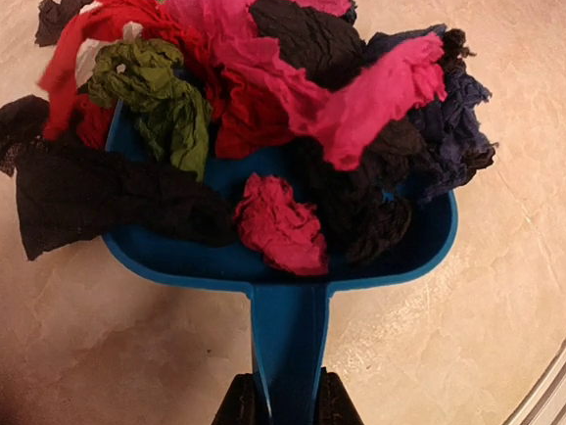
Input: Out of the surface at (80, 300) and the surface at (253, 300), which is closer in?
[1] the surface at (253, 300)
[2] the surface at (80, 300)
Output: [1] the surface at (253, 300)
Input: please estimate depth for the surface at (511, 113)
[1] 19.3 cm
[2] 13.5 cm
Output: [1] 19.3 cm
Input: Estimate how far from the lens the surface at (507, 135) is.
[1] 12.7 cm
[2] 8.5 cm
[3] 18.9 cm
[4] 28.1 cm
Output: [3] 18.9 cm
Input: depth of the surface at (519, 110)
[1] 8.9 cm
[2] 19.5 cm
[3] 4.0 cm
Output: [2] 19.5 cm
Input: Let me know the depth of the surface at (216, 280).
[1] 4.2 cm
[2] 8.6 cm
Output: [2] 8.6 cm
